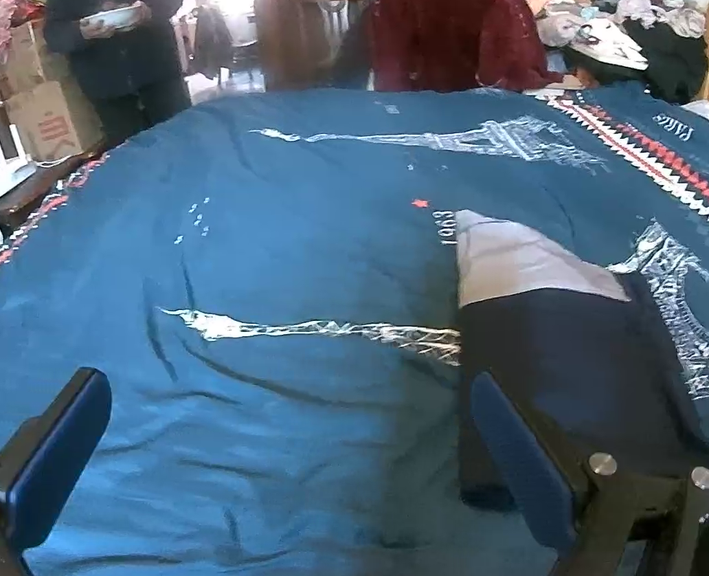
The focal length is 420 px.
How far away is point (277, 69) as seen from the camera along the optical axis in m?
1.84

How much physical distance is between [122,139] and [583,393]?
5.315ft

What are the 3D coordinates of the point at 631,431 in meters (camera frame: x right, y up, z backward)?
(0.247, -0.126, -0.297)

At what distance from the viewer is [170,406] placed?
1.135 ft

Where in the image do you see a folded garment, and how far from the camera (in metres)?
[554,350], 0.361 metres

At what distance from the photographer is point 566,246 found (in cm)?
54.6

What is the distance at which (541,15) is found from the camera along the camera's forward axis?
1264mm

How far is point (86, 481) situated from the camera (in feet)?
0.90

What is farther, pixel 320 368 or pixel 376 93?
pixel 376 93

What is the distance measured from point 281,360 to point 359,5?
5.995ft

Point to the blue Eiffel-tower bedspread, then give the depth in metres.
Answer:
(260,234), 0.571 metres

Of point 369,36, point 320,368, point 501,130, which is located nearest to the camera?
point 320,368

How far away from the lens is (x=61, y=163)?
121.1cm

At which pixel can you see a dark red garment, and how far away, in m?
(451, 27), 1.251 m

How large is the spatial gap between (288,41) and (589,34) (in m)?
1.35

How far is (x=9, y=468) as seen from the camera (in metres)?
0.06

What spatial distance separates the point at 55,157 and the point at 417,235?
55.66 inches

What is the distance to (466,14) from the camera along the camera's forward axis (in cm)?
121.3

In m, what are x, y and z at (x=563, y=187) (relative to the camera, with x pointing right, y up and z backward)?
(0.378, 0.170, -0.675)

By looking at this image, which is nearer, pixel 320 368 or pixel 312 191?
pixel 320 368
